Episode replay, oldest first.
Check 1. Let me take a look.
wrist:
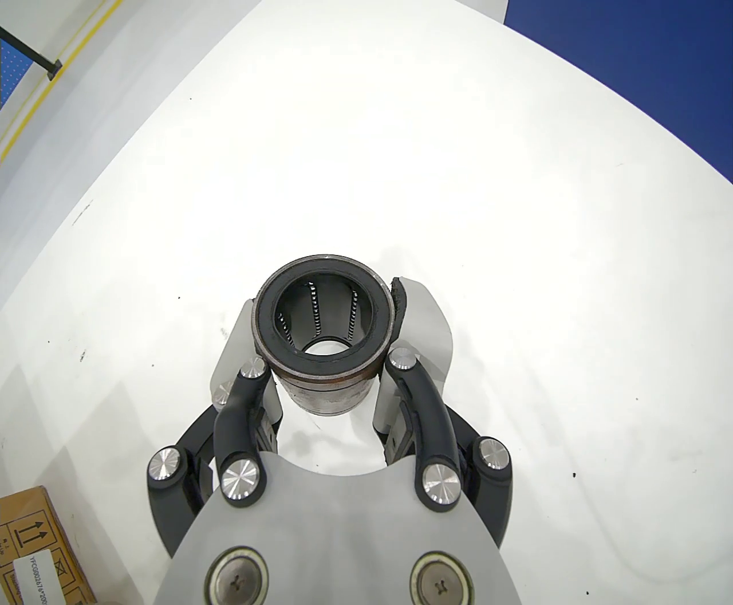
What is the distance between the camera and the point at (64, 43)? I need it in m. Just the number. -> 1.65
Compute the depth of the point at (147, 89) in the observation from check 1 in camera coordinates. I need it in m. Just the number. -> 1.31
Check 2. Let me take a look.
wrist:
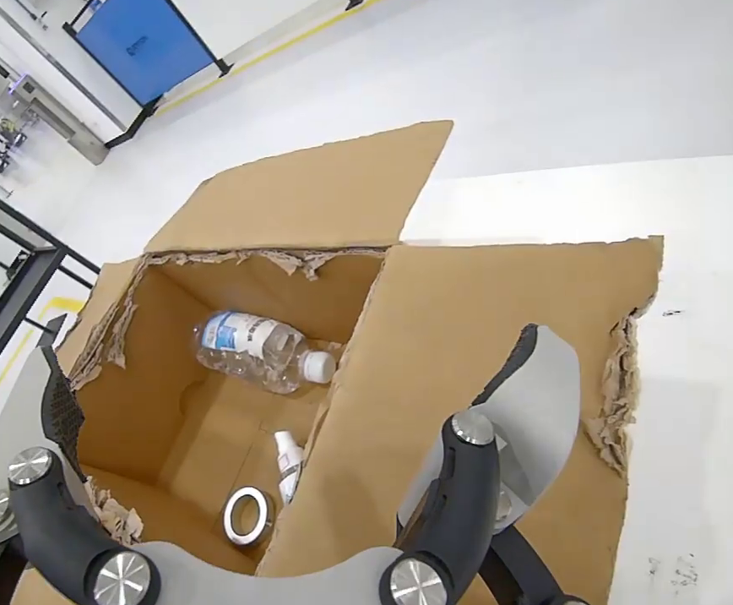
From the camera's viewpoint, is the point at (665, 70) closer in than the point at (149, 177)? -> yes
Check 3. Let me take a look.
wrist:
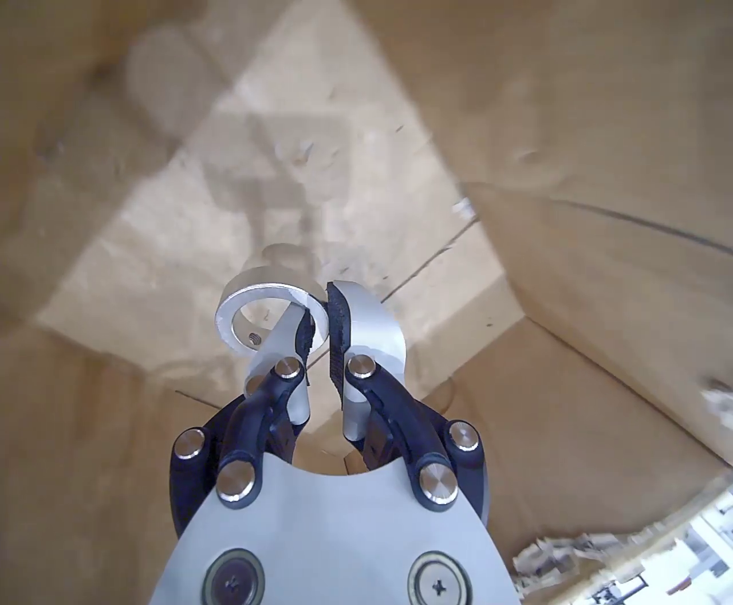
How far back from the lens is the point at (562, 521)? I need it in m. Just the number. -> 0.16
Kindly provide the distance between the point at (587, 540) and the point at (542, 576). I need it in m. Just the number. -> 0.03
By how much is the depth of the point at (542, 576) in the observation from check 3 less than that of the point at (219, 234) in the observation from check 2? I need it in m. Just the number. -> 0.20
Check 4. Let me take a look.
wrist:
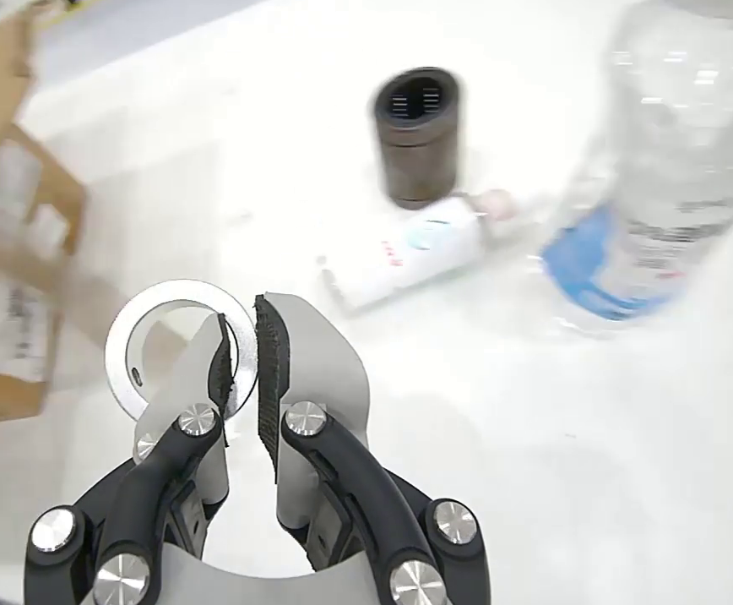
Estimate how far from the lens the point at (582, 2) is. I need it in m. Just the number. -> 0.36
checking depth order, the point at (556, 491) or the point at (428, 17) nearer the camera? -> point at (556, 491)
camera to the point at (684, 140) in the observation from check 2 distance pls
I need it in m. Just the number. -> 1.17
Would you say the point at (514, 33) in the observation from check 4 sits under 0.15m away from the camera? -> no
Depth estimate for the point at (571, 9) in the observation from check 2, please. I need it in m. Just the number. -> 1.67
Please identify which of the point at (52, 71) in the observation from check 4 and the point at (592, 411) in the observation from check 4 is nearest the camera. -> point at (592, 411) in the observation from check 4
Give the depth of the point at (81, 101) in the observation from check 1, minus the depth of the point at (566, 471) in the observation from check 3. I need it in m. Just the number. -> 1.31
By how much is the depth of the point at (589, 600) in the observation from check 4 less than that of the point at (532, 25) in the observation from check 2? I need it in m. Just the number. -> 1.53
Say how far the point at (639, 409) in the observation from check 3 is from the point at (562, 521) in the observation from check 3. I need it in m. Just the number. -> 0.09
